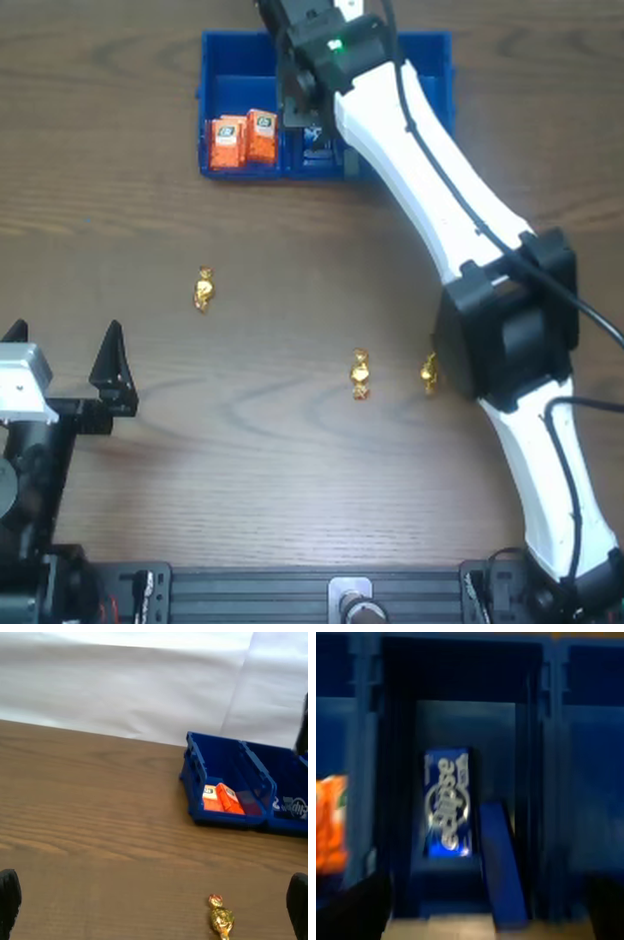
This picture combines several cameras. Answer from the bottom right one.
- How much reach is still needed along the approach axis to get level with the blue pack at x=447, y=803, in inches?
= 3.7
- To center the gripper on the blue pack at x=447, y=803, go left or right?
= left
